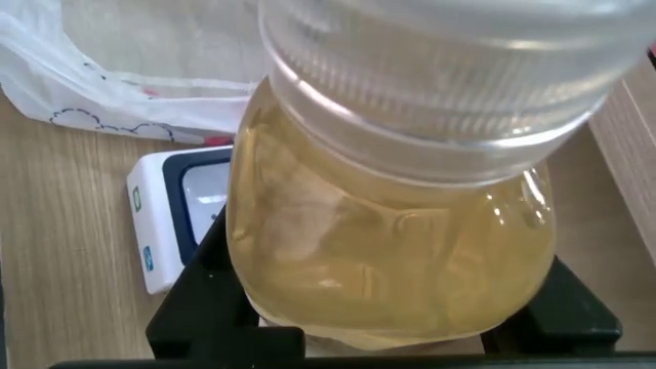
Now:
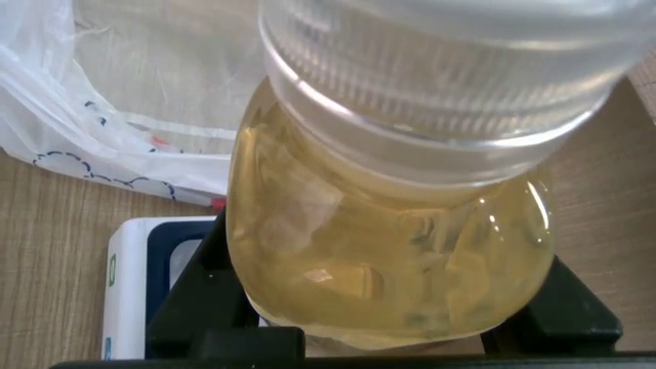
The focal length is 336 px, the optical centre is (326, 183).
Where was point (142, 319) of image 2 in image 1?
[172, 225]
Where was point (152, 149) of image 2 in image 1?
[149, 97]
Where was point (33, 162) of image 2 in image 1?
[50, 120]
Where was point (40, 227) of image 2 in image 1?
[68, 173]
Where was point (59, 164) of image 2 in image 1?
[73, 119]
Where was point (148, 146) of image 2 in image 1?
[144, 95]
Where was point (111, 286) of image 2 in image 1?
[137, 212]
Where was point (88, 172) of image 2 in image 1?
[98, 124]
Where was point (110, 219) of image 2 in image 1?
[122, 163]
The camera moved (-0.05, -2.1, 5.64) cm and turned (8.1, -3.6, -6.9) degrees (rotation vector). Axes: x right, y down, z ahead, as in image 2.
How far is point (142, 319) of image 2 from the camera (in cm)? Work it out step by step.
Match in image 1: (172, 225)
Lens distortion: small
Corrected for the turn = (172, 225) rotated by (-8.1, 3.6, 6.9) degrees = (187, 255)
Disparity in y = 255 − 319 = -64 px
Pixels from centre = 255 − 183 = 72 px
Depth = (focal length × move down − pixels from centre × move ahead) ÷ disparity = (336 × (-2.1) − 72 × 5.64) ÷ (-64) = (-705.6 − 406.08) ÷ (-64) = -1111.68 ÷ (-64) = 17.4 cm
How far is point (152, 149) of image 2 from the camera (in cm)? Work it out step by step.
Match in image 1: (149, 97)
Lens distortion: small
Corrected for the turn = (149, 97) rotated by (-8.1, 3.6, 6.9) degrees = (188, 130)
Disparity in x = 188 − 152 = 36 px
Pixels from centre = 188 − 326 = -138 px
Depth = (focal length × move right − pixels from centre × move ahead) ÷ disparity = (336 × (-0.05) − (-138) × 5.64) ÷ 36 = (-16.8 − (-778.32)) ÷ 36 = 761.52 ÷ 36 = 21.2 cm
